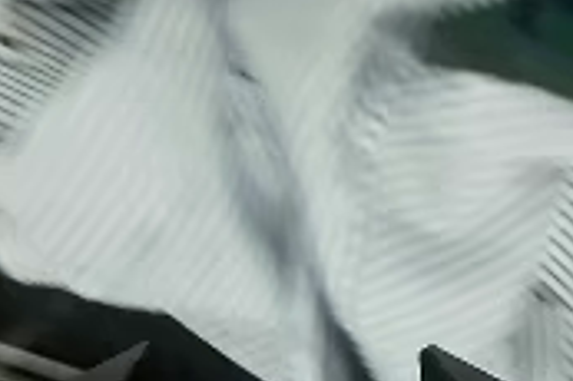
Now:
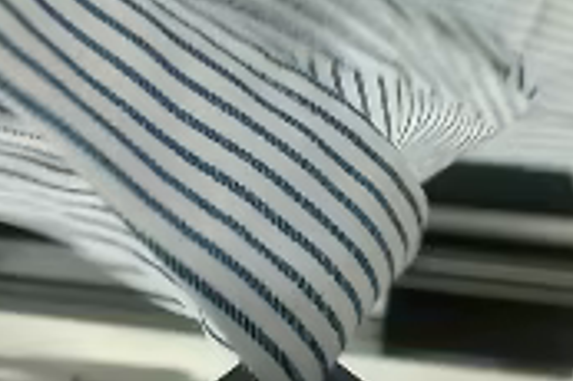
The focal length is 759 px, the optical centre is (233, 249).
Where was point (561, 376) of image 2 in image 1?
out of view
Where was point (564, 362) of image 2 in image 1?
out of view
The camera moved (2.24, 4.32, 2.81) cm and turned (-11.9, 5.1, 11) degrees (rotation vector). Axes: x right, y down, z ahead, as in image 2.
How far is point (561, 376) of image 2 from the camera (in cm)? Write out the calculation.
Same point in image 1: out of view, so can't triangulate
Depth by eye ≈ 38.0 cm
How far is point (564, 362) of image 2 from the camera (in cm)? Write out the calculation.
Same point in image 1: out of view, so can't triangulate
Depth by eye ≈ 37.5 cm
